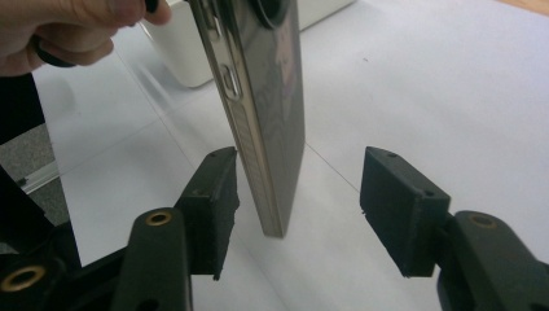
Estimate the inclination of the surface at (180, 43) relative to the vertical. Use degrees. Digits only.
4
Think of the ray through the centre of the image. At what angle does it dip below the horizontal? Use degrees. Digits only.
54
